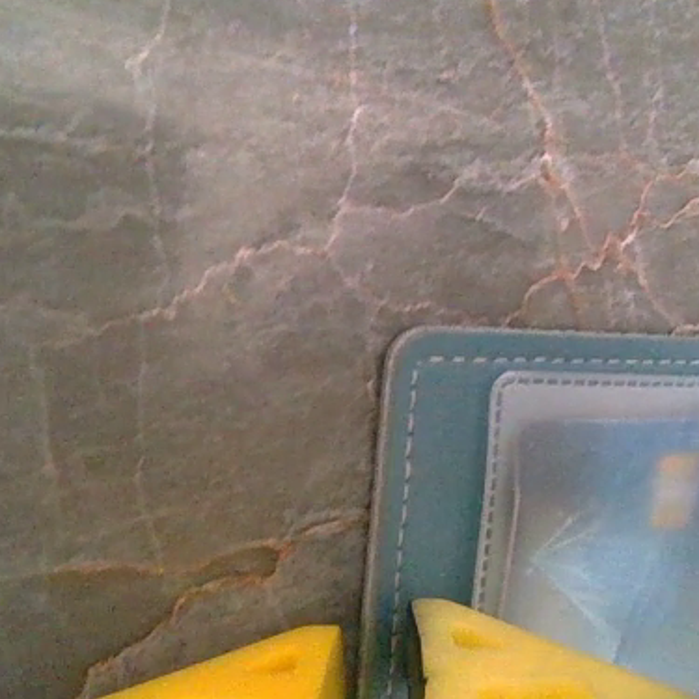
- I need to point straight at the bluish card at (625, 500). How much left/right, how much up/down?
- right 0.036 meters / up 0.009 meters
- Along the line the hand is pointing, how far ahead of the fingertips does the bluish card at (625, 500) lie?
- roughly 0.018 meters
- Compute the displacement from the fingertips to the open card holder at (420, 535) in the end-effector frame.
- right 0.006 meters / up 0.012 meters / forward 0.007 meters
